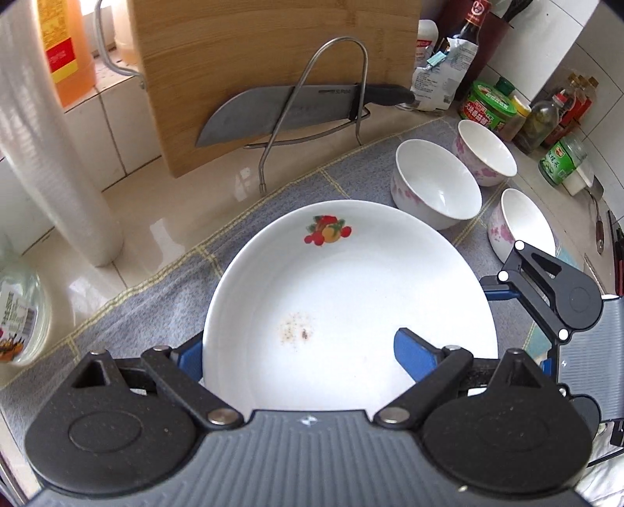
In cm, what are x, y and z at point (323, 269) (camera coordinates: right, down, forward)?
(0.9, 0.4, 17.5)

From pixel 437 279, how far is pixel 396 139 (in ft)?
0.87

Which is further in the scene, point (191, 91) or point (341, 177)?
point (341, 177)

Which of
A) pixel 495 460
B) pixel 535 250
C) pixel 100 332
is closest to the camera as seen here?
pixel 495 460

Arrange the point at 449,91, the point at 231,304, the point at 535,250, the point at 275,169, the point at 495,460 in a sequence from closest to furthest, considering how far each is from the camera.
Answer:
the point at 495,460 < the point at 231,304 < the point at 535,250 < the point at 275,169 < the point at 449,91

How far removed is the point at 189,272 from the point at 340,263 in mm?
124

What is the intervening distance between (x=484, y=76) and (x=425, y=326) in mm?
621

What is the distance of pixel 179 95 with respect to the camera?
0.16 metres

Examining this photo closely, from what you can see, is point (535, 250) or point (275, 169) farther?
point (275, 169)

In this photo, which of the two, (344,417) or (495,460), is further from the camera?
(344,417)

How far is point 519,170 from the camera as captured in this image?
17.45 inches

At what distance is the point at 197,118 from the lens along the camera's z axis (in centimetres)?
18.3

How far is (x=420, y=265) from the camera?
18.0 cm

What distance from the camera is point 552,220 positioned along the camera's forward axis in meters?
0.41

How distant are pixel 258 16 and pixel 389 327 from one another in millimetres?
240

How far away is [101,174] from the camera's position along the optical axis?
229 mm

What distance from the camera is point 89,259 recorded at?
0.666 feet

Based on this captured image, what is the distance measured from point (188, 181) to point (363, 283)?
20.3 cm

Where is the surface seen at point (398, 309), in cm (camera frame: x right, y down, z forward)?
(5.7, 3.0, 17.8)

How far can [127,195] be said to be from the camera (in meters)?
0.25

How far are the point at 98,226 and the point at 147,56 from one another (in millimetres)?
134

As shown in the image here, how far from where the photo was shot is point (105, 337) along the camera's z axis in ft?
0.61

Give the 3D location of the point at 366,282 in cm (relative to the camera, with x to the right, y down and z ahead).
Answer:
(3.6, 1.3, 18.0)
